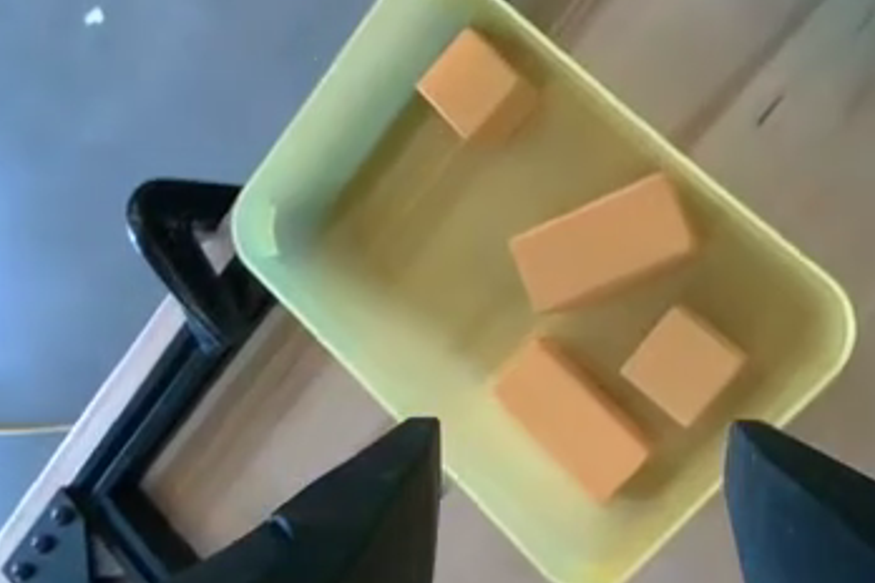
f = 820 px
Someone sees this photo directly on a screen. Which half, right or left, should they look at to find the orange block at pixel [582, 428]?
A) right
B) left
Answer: A
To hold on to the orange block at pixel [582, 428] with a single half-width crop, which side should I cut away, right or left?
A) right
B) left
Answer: B
